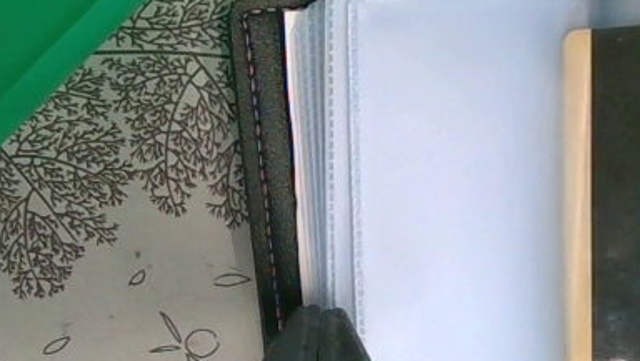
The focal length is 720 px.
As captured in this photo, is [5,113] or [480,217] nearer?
[5,113]

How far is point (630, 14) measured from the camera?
153mm

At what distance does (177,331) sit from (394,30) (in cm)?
7.6

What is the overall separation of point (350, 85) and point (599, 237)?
64 millimetres

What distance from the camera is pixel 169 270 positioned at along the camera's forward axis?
15.0cm

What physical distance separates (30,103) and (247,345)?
0.227 ft

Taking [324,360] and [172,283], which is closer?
[324,360]

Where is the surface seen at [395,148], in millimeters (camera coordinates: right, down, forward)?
(15, -6, 146)

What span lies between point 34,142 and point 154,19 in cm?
3.4

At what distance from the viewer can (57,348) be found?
146mm

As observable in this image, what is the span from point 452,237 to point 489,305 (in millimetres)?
18

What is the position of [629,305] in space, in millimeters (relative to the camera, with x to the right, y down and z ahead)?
(69, 28, 156)

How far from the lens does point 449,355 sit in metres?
0.154

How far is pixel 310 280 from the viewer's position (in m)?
0.149

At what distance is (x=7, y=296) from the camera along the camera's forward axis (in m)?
0.143

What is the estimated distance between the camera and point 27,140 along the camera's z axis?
0.468 feet

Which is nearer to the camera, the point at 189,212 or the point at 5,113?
the point at 5,113

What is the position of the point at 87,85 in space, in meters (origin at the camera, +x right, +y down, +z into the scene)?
(-0.046, -0.019, 0.144)

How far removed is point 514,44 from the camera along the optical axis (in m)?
0.150

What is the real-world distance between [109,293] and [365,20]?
0.076m

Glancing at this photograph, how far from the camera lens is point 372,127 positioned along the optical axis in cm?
14.4
